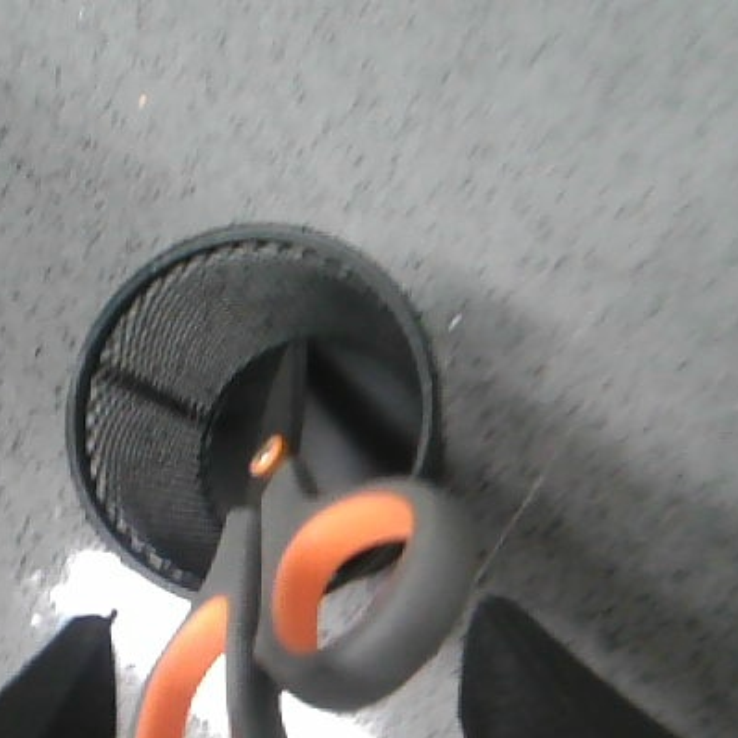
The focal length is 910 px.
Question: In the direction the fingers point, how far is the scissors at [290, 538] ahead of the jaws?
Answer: around 0.035 m

